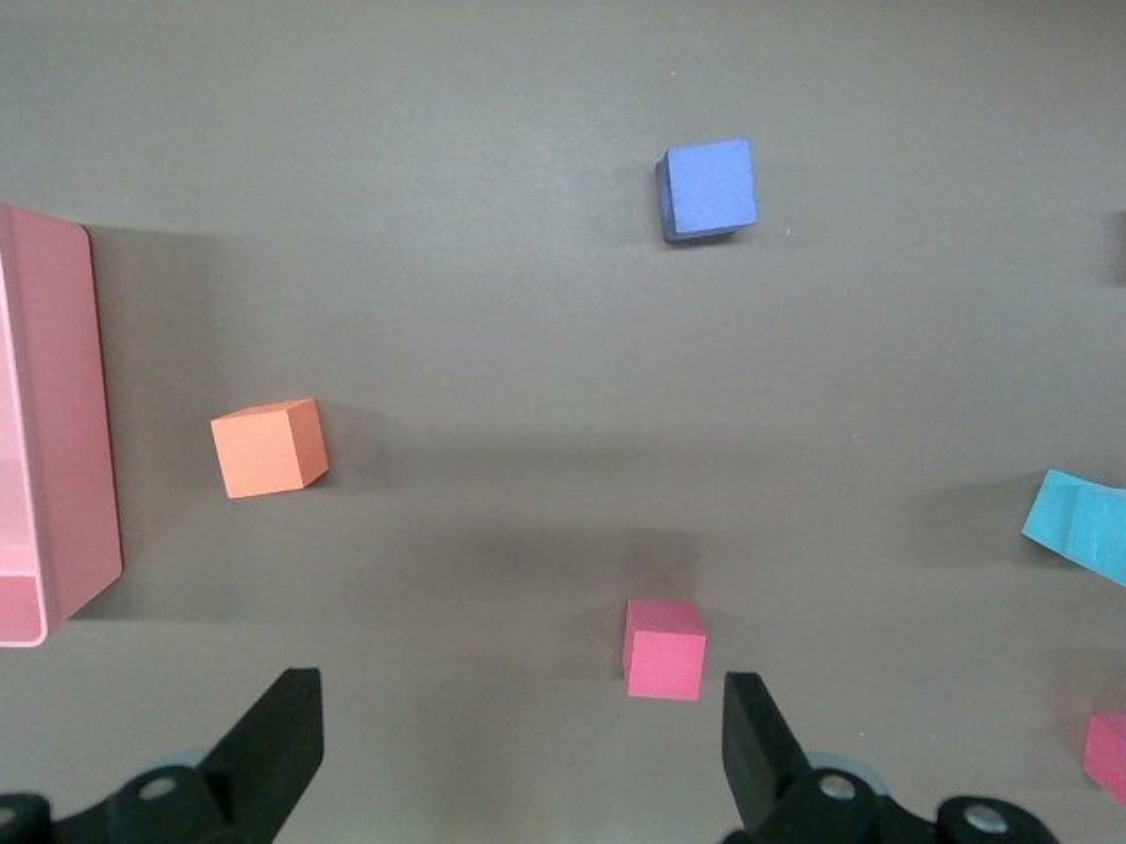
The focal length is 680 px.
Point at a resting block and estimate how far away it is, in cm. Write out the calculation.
Location: (665, 640)
Opposite edges: (660, 696), (668, 603)
Size in the image = √((668 − 660)² + (696 − 603)²) = 93 px
Real size ≈ 7.7 cm
Distance from the camera = focal length × real size ÷ size in the image = 680 × 7.7 ÷ 93 = 56.3 cm
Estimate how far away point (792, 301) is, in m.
0.555
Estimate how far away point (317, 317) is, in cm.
55.6
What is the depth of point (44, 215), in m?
0.489
